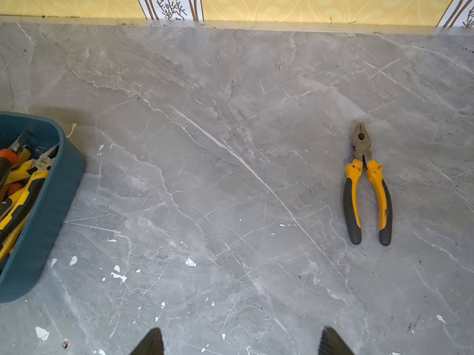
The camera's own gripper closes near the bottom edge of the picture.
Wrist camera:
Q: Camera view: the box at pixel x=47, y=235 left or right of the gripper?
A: Left
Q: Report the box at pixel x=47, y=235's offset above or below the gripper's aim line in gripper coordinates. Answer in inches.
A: Down by 4.6 inches
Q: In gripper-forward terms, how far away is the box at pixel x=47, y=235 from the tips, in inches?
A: 9.0 inches
